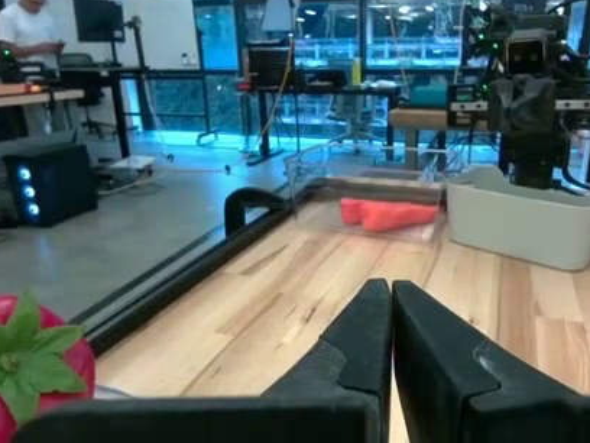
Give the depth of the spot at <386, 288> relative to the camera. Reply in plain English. Approximately 0.10 metres.
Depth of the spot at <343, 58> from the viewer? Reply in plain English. That's 4.50 metres.
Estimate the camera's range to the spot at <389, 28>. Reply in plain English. Close to 4.27 metres.
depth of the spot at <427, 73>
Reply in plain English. Close to 4.28 metres.
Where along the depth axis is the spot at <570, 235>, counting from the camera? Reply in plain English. About 0.50 metres.
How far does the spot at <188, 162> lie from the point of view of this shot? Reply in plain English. Maybe 5.03 metres.
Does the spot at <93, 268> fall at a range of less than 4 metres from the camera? Yes
